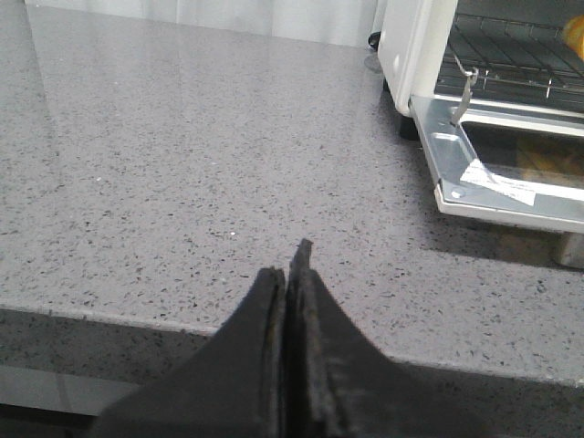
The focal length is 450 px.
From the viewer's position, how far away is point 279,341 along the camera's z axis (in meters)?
0.096

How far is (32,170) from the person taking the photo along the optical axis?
10.98 inches

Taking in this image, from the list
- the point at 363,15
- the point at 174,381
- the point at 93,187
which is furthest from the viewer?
the point at 363,15

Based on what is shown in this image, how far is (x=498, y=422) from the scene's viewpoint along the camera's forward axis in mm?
188

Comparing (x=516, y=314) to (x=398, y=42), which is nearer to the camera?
(x=516, y=314)

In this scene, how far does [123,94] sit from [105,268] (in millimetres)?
253

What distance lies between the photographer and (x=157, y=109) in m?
0.391

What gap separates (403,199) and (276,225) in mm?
94

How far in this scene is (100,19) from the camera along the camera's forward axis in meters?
0.688

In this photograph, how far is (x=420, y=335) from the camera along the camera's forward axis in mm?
191

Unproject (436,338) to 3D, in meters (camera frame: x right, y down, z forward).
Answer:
(0.061, 0.059, 0.191)

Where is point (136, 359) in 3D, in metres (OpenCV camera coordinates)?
(-0.066, 0.067, 0.189)

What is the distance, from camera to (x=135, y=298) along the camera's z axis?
0.635 feet

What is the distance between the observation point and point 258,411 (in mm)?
57

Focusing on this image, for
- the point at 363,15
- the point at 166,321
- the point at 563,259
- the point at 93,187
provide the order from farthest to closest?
the point at 363,15
the point at 93,187
the point at 563,259
the point at 166,321

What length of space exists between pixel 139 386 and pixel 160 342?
0.028 m

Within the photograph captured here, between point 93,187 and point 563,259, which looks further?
point 93,187

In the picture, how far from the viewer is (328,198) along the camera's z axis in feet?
0.939

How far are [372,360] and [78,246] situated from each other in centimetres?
18.7

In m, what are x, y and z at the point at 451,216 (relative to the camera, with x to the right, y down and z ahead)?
(0.099, 0.011, 0.281)

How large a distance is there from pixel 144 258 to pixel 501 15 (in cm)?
50.7

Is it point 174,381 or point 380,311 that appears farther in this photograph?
point 380,311

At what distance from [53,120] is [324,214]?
0.228 meters
